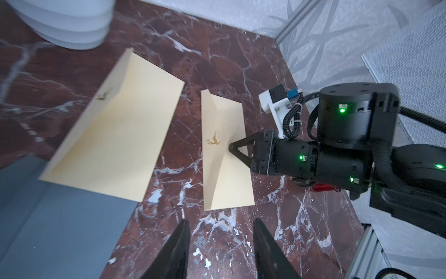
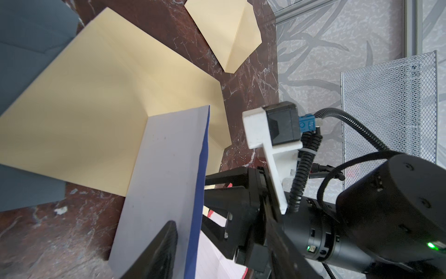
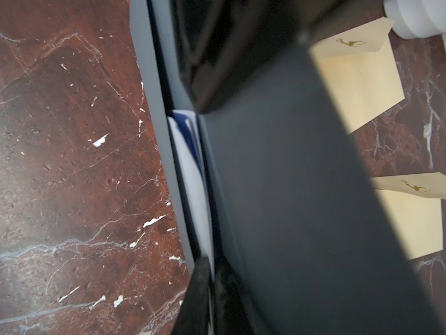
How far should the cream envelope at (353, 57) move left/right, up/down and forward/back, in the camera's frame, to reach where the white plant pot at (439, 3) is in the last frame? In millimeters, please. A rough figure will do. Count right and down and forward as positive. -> (+80, -47, -27)
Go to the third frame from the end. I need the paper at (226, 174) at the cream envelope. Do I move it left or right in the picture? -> left
